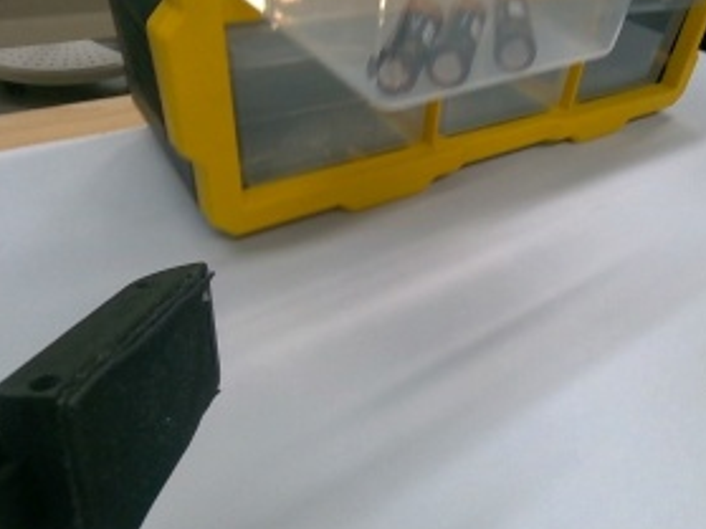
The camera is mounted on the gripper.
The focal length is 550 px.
What's the camera's distance to the spot at pixel (552, 325)?
(a) 534 millimetres
(b) 249 millimetres
b
Depth reading at the spot at pixel (517, 373)?
(a) 462 millimetres
(b) 227 millimetres
b
closer to camera: the spot at pixel (112, 198) or the spot at pixel (269, 441)?
(a) the spot at pixel (269, 441)
(b) the spot at pixel (112, 198)
a
